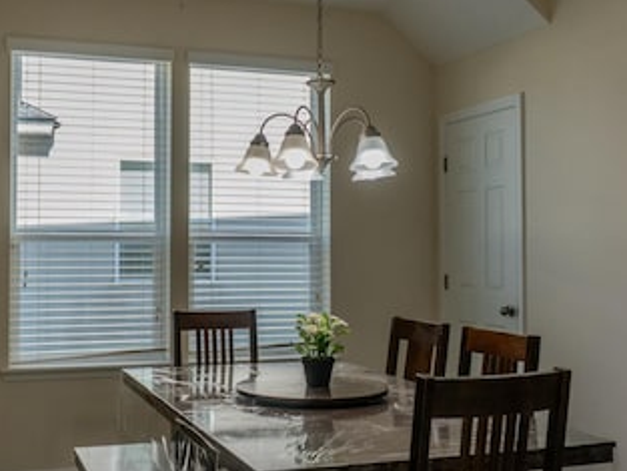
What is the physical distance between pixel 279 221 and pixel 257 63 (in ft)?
3.26

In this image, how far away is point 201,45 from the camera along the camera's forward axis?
5046 mm

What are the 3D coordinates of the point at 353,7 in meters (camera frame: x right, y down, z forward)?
(0.25, -1.47, 5.39)

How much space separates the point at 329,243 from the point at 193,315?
1.62 m

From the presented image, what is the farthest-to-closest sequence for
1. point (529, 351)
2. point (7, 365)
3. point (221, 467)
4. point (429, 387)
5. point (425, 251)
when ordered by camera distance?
point (425, 251)
point (7, 365)
point (529, 351)
point (221, 467)
point (429, 387)

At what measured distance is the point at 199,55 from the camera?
16.5 ft

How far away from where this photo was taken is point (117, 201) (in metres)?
4.85

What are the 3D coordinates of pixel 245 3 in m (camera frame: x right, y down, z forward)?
(-0.43, -1.44, 5.17)

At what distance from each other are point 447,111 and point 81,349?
109 inches

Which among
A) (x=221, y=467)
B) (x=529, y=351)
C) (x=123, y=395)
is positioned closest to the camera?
(x=221, y=467)

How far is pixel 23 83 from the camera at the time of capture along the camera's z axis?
4684 millimetres

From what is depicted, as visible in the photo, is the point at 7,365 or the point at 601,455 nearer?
the point at 601,455

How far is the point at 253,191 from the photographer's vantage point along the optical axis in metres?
5.22

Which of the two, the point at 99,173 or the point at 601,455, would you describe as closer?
the point at 601,455

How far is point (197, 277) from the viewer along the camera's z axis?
5.02m

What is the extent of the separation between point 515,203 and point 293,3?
73.3 inches

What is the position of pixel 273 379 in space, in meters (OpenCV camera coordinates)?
(-0.15, 0.55, 3.19)

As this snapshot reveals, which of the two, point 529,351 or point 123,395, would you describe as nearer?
point 529,351

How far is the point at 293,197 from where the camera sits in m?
5.33

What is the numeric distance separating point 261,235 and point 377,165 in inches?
92.0

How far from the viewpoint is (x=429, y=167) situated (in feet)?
18.4

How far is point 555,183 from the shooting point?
4.55 meters

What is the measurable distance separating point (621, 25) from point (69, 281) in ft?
10.6
